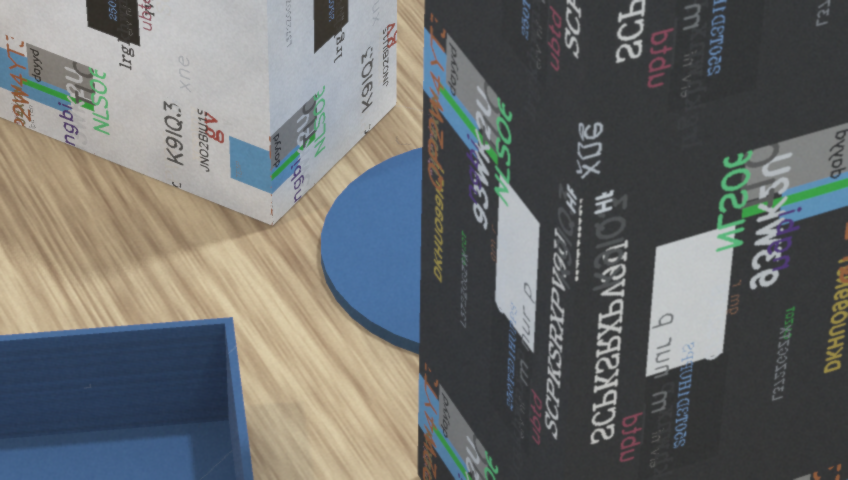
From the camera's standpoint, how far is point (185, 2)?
78.1cm

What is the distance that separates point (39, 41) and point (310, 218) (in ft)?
0.293

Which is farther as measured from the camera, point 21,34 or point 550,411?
point 21,34

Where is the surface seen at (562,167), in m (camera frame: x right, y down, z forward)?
(0.028, -0.015, 0.601)

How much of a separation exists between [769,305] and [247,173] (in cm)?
20.7

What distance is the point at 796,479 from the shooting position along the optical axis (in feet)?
2.237

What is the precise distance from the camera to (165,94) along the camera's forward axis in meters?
0.805

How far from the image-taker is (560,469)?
2.121 ft

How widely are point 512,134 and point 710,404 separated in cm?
7.9

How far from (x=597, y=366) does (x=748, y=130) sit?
0.202ft

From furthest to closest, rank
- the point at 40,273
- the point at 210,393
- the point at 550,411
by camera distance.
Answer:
the point at 40,273
the point at 210,393
the point at 550,411

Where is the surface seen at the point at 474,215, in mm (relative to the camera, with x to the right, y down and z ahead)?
(11, -5, 654)

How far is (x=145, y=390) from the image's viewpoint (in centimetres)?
73.9

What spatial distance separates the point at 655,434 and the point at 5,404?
17.6cm

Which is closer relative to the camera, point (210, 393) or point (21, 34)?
point (210, 393)

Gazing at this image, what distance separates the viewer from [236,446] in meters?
0.716

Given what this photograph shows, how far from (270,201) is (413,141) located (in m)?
0.056

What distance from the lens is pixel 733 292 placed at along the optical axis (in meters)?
0.634

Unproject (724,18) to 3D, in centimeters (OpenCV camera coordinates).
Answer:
(5.9, -4.3, 58.4)

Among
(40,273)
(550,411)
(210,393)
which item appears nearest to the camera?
(550,411)

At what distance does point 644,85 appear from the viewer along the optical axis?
23.05 inches

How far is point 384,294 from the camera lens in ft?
2.578

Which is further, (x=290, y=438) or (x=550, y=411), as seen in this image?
(x=290, y=438)
